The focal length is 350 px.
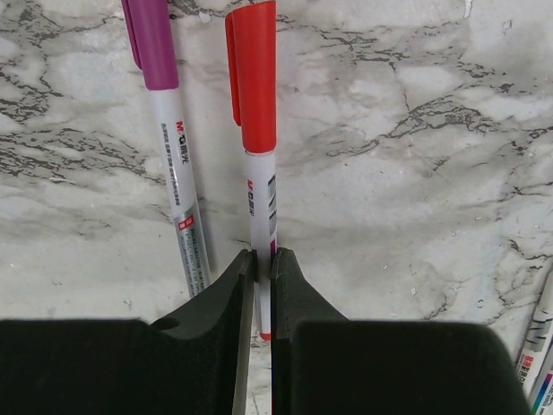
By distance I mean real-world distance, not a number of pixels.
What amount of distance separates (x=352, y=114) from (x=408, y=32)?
3.3 cm

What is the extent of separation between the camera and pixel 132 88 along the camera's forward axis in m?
0.123

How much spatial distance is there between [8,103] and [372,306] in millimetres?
174

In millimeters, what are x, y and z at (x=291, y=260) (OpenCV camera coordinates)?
(6, 19, 128)

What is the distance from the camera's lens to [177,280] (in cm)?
16.0

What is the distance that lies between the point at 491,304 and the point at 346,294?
0.081 metres

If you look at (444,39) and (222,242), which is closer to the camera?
(444,39)

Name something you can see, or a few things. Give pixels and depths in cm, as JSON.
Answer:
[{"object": "purple-capped pen", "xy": [167, 128], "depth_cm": 12.0}]

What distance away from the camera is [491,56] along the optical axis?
127 mm

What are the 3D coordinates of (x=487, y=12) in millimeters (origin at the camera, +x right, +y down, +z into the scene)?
(73, -68, 121)

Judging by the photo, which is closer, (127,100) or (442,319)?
(127,100)

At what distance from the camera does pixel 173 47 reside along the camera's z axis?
11.4 cm

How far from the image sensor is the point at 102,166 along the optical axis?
13.5cm

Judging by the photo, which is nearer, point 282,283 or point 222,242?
point 282,283

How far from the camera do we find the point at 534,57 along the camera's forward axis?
12.9 cm

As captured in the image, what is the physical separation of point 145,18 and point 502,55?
124mm

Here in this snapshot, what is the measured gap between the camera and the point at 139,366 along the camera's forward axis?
3.7 centimetres

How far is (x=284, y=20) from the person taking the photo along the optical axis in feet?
0.386
